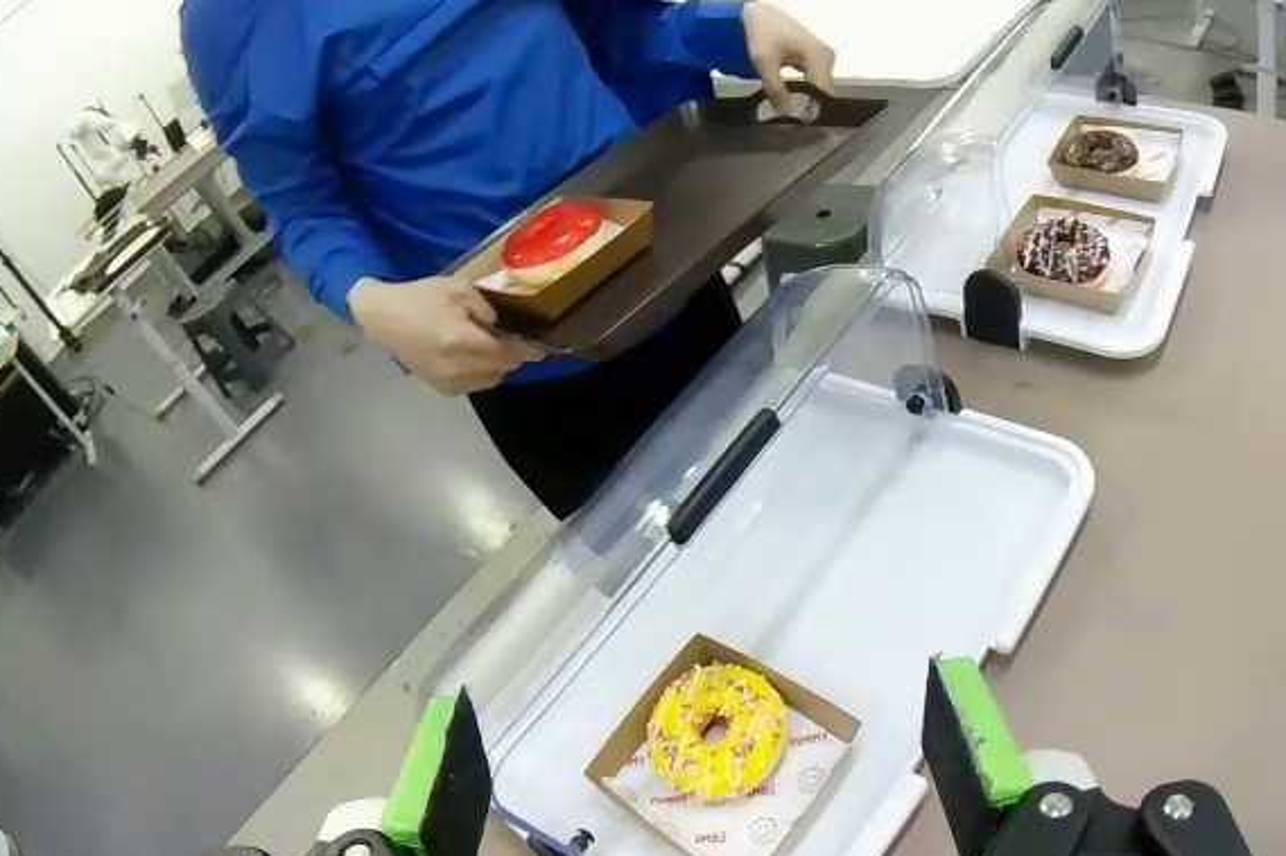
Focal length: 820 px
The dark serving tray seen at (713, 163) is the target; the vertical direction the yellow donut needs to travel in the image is up.
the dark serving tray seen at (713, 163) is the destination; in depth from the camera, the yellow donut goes farther
